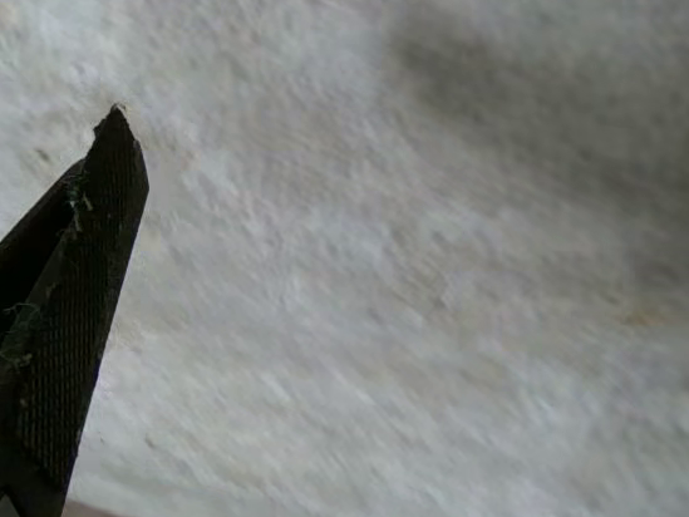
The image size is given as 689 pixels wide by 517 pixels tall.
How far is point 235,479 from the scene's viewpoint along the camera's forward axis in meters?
0.36

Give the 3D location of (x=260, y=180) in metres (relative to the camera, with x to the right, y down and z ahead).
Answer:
(-0.019, -0.018, 0.185)

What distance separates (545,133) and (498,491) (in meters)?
0.14

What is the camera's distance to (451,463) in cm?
24.1

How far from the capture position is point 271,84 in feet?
0.52

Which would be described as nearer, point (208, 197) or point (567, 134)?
point (567, 134)

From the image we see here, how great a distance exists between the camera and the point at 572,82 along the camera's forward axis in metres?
0.13

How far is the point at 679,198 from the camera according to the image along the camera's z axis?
0.13 metres

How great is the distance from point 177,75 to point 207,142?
0.058 feet

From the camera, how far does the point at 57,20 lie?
0.18 metres

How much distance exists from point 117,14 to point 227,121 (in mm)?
31

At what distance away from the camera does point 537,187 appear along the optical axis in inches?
5.73

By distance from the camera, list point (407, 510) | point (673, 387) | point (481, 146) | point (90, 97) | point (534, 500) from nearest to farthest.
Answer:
point (481, 146)
point (673, 387)
point (90, 97)
point (534, 500)
point (407, 510)

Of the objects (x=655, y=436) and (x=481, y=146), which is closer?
(x=481, y=146)

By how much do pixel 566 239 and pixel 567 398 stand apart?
0.05 m

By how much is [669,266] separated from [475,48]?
5.4 centimetres

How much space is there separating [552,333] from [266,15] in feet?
0.29

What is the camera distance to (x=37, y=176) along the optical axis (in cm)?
24.1

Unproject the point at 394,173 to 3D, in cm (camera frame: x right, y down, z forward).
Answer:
(1.0, -1.7, 16.1)

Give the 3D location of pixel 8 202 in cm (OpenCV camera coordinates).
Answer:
(-10.7, -1.8, 26.4)

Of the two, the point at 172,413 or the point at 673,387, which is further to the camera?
the point at 172,413

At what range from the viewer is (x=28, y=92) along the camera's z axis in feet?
0.69

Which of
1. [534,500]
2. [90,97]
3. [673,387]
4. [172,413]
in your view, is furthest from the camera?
[172,413]
